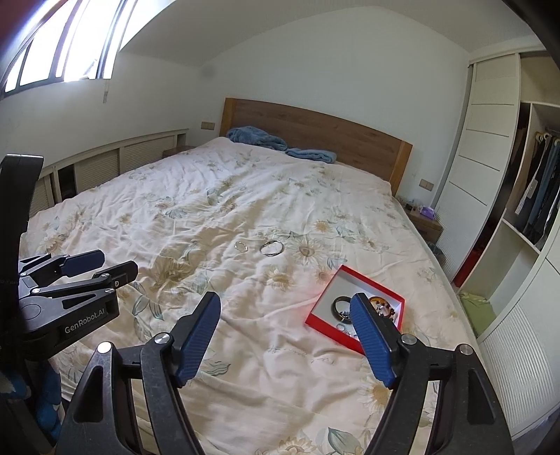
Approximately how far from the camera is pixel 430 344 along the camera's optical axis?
40.1cm

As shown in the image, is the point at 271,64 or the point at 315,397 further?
the point at 271,64

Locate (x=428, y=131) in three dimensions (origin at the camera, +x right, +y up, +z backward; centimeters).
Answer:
(140.6, 105.1, -159.1)

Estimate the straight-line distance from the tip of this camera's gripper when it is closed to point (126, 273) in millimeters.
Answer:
142

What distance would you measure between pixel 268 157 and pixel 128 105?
4.154 feet

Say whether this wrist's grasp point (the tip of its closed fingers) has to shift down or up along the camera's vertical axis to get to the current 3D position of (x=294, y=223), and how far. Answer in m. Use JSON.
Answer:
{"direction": "up", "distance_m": 0.094}

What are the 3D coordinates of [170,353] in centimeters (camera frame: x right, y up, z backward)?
(-4.8, -4.8, -7.2)

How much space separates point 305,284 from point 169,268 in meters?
0.340

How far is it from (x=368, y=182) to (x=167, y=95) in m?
1.987

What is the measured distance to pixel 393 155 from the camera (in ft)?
5.772

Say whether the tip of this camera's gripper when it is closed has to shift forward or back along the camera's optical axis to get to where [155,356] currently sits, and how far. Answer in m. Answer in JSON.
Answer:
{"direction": "back", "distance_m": 0.063}

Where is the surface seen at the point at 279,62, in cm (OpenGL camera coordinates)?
(-6.0, 169.6, -157.0)

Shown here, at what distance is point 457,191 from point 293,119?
168.9cm

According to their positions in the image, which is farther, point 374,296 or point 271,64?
point 271,64

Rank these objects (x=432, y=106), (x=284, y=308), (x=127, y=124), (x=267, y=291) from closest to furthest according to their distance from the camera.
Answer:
(x=284, y=308), (x=267, y=291), (x=127, y=124), (x=432, y=106)

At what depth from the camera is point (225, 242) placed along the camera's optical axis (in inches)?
24.15

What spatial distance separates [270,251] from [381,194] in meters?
1.193

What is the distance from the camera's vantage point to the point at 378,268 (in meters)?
0.638

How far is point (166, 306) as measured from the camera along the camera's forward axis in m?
0.382

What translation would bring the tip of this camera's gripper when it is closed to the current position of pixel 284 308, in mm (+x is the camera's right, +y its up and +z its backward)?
(-4, -118, -329)

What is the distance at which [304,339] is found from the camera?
0.389m

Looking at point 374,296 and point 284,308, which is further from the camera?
point 374,296

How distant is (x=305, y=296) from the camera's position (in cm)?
50.2

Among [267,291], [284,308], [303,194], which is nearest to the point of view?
[284,308]

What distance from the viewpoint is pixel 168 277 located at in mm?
448

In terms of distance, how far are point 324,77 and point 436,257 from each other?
1922mm

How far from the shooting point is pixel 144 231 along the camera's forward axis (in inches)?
20.83
